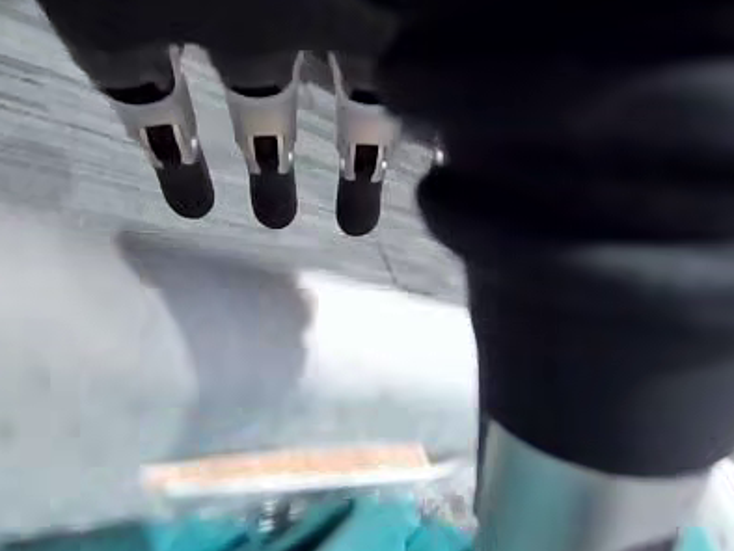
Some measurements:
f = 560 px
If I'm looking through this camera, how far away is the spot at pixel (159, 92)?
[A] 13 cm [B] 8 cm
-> [A] 13 cm
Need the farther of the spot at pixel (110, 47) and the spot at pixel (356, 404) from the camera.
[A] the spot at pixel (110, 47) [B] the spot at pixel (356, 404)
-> [B] the spot at pixel (356, 404)
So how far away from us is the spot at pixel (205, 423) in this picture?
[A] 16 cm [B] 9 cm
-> [B] 9 cm
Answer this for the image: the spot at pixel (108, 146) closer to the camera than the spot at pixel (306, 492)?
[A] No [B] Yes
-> [A] No
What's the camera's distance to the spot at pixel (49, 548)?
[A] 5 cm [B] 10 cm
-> [B] 10 cm
